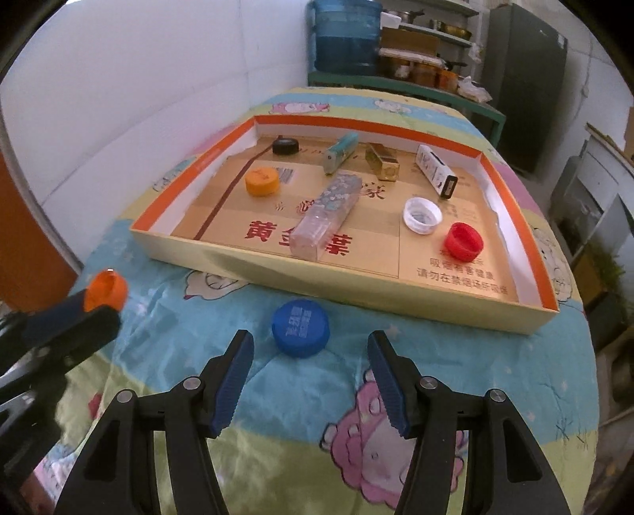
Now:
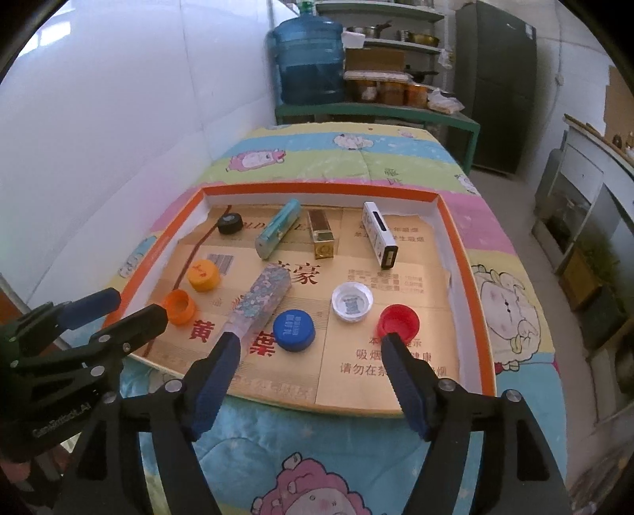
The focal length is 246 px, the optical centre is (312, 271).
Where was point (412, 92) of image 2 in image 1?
[443, 76]
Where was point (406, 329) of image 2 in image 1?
[472, 247]
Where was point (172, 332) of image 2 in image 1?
[223, 232]
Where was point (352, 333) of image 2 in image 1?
[423, 244]
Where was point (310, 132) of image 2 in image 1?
[349, 94]
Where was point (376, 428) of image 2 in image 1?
[458, 334]
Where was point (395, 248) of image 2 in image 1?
[455, 179]
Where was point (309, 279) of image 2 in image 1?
[376, 195]
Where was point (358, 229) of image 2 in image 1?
[412, 167]
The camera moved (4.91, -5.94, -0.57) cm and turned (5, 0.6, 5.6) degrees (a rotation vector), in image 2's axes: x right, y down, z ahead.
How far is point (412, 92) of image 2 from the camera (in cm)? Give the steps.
In image 1: (443, 76)
Lens distortion: too large to triangulate
Depth by eye ≈ 71.1 cm
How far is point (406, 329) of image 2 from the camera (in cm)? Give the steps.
In image 1: (472, 247)
Lens distortion: too large to triangulate
Depth by eye ≈ 16.6 cm
